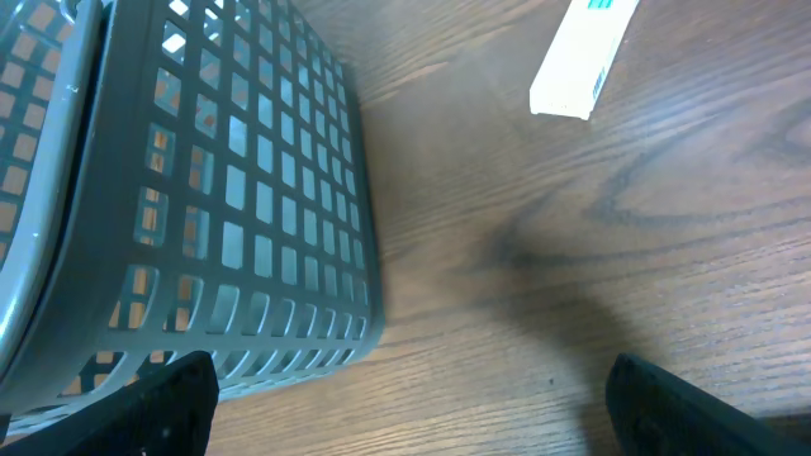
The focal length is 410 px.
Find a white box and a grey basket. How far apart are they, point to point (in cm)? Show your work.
White box: at (570, 80), depth ~ 33.4 cm
Grey basket: at (186, 236), depth ~ 18.5 cm
Offset in the image plane ~ 26.4 cm
Depth offset = 33.4 - 18.5 = 14.9 cm
Distance = sqrt(offset in the image plane**2 + depth offset**2) = sqrt(26.4**2 + 14.9**2) = 30.3 cm
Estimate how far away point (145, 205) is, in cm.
16.7
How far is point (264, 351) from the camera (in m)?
0.228
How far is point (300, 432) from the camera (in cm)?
37.6
